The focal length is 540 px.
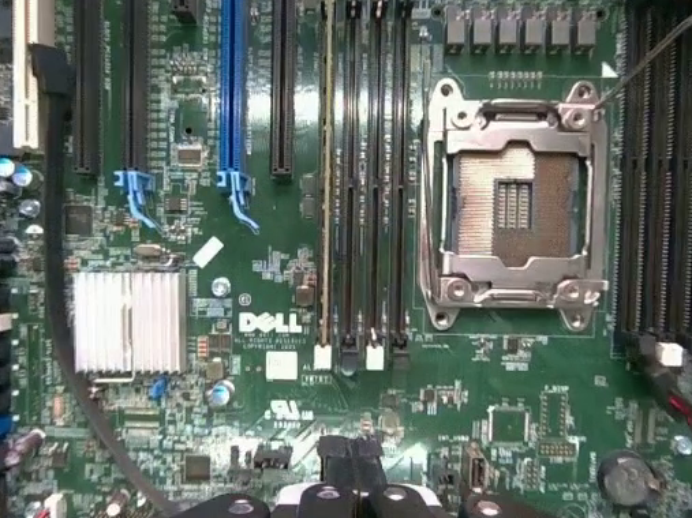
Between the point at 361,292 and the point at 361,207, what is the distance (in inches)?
1.37

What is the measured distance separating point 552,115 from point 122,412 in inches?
8.61

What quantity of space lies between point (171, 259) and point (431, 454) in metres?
0.137

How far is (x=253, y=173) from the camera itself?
0.741 ft

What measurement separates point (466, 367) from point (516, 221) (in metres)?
0.064

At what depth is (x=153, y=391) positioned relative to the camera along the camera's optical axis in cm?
22.0

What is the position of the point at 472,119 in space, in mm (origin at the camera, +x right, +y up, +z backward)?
(51, 56, -223)

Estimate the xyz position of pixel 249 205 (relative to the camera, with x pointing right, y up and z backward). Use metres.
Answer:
(-0.041, 0.023, -0.226)

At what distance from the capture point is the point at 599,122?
228 mm

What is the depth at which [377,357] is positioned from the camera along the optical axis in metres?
0.209

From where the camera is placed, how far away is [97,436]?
0.222 meters

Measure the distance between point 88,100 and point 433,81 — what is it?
0.142 metres

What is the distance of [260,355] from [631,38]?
7.89 inches

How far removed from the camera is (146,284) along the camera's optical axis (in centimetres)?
21.6

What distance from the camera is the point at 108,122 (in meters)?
0.224

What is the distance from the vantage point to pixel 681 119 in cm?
22.8

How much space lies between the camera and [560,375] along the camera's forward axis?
0.228 meters

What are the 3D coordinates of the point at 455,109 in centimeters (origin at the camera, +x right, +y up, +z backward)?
(4.4, 6.0, -22.4)
